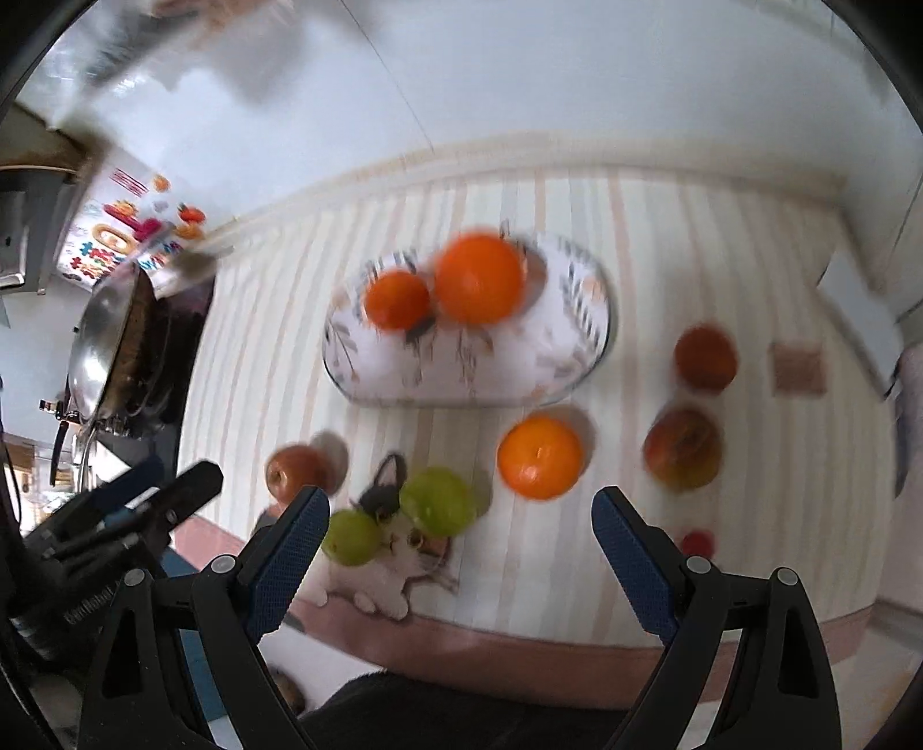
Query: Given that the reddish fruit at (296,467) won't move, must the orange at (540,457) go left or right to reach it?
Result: left
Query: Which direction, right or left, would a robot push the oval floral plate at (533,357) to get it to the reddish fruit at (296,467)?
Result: left
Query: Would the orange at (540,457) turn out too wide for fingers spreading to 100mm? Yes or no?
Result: no
